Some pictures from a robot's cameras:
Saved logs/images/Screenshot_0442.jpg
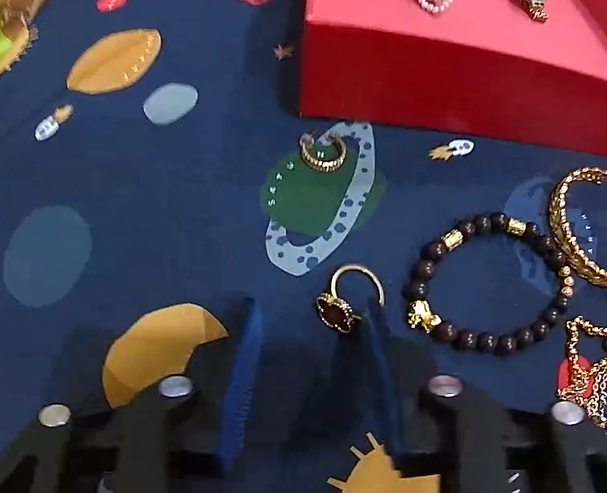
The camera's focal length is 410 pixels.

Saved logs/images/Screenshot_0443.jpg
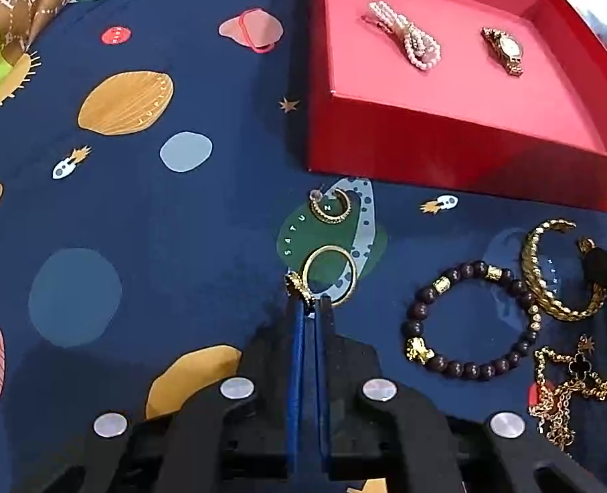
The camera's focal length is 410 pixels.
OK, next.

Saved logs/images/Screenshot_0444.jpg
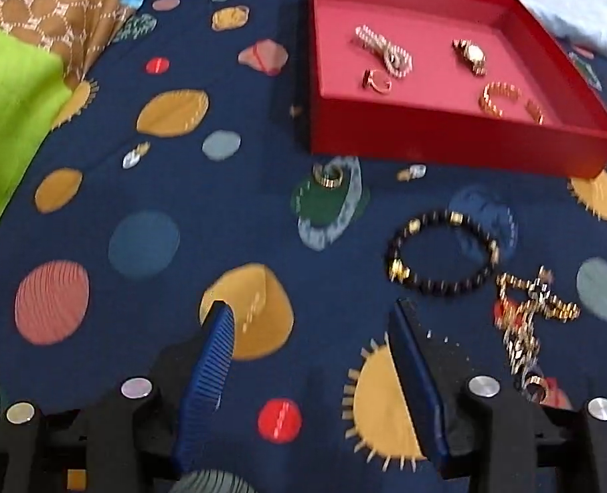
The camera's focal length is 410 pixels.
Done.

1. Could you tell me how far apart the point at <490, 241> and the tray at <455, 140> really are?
2.7 inches
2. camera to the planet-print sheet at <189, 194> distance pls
9.3 inches
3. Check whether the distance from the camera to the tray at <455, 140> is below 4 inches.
no
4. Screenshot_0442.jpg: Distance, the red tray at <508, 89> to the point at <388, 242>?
3.1 inches
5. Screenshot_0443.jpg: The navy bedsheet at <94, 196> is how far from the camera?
6.6 inches
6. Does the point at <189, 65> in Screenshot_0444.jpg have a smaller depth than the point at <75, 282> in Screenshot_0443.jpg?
no
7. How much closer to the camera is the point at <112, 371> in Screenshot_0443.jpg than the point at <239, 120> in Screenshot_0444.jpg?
5.3 inches
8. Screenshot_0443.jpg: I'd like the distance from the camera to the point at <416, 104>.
9.0 inches
